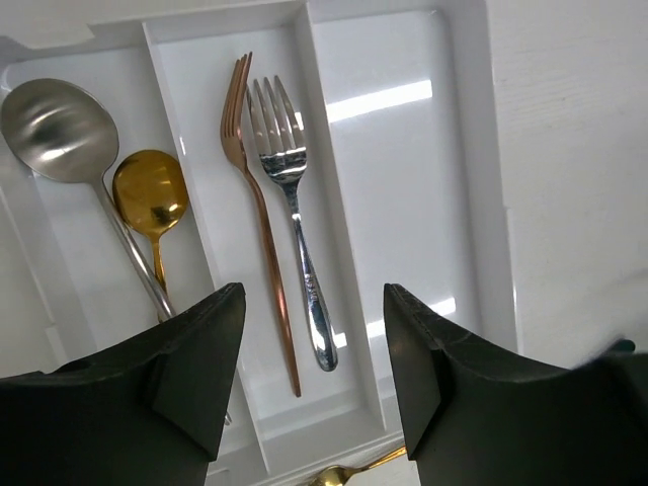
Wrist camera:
Q: If the silver fork at 281,152 were mistakenly moved to exactly where the silver spoon at 57,129 is, would it shift to the right or left?
A: left
Q: Taking error as where the robot ended minus where it should be, in image x increasing rightward: if it should be at the gold spoon at 340,471 but ended at the gold fork at 230,122, is the error negative or positive?
A: negative
Q: After a quarter turn clockwise, is the gold spoon at 340,471 above or below the silver spoon at 57,129?
A: below
